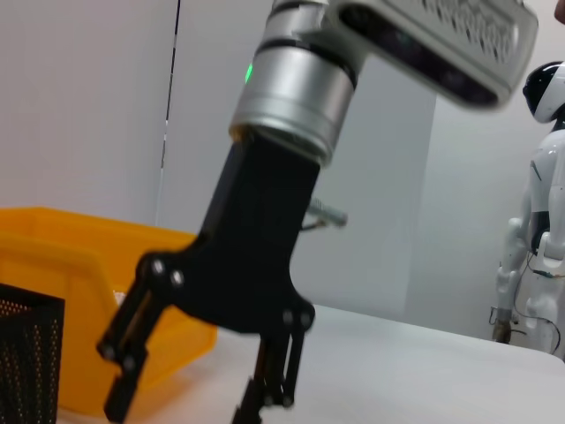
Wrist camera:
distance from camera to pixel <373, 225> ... 778mm
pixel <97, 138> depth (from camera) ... 703mm
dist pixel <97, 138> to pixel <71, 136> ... 51mm
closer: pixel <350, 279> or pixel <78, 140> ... pixel <78, 140>
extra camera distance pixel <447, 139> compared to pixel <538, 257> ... 712mm
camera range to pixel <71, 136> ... 655mm
